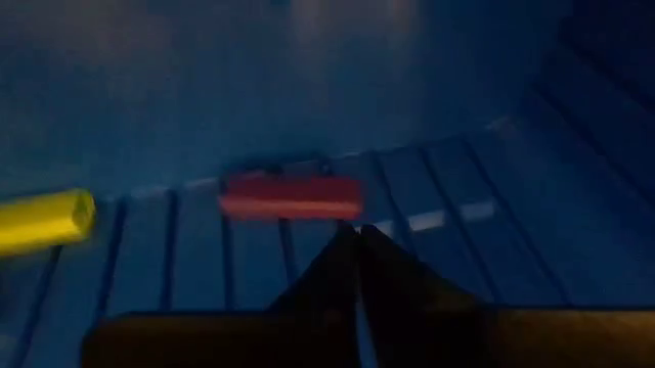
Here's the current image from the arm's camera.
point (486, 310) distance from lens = 0.037 m
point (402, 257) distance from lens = 0.080 m
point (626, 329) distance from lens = 0.035 m
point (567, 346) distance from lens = 0.036 m
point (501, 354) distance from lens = 0.036 m
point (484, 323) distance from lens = 0.037 m
